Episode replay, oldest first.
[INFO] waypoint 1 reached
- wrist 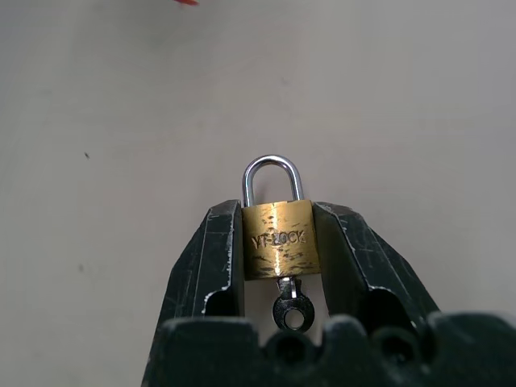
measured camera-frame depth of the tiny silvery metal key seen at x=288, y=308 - 9.0 centimetres.
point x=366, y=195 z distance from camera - 11.3 centimetres.
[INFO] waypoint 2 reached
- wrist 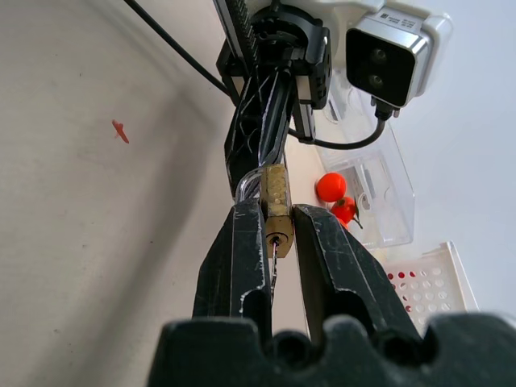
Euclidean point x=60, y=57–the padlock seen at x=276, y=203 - 15.9 centimetres.
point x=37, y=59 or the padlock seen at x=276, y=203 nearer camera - The padlock seen at x=276, y=203.
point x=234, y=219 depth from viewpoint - 8.4 centimetres.
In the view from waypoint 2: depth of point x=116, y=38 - 21.5 centimetres.
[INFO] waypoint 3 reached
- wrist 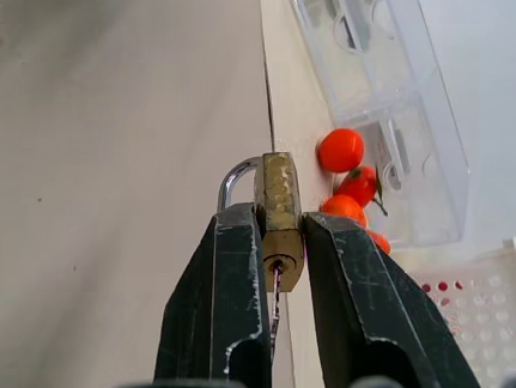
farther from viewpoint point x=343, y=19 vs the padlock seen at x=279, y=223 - Point x=343, y=19.
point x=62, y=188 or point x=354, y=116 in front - Point x=62, y=188.
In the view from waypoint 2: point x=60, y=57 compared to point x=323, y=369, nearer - Point x=323, y=369.
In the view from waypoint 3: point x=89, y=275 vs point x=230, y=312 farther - Point x=89, y=275.
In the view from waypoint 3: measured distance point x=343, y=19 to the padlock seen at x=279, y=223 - 39.7 centimetres.
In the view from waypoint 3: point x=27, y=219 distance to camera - 17.2 centimetres.
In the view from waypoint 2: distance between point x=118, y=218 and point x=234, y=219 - 11.9 centimetres.
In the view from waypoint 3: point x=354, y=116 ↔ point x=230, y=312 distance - 43.4 centimetres.
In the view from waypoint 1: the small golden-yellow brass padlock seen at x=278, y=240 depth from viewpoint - 9.4 centimetres.
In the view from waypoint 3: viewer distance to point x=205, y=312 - 6.4 centimetres.
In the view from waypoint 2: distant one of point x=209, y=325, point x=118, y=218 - Point x=118, y=218.
